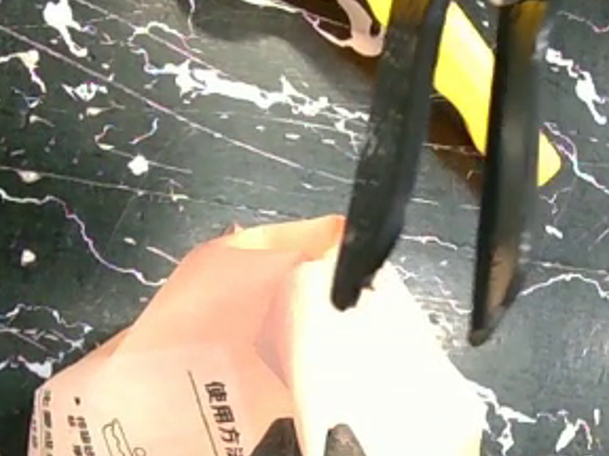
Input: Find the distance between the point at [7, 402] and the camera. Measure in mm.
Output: 263mm
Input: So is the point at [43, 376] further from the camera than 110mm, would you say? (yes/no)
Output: Yes
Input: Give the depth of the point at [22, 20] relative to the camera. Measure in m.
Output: 0.287m
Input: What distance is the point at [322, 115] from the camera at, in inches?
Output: 12.4in
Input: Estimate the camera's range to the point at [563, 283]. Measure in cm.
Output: 33.4cm
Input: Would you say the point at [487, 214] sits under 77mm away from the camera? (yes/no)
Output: No
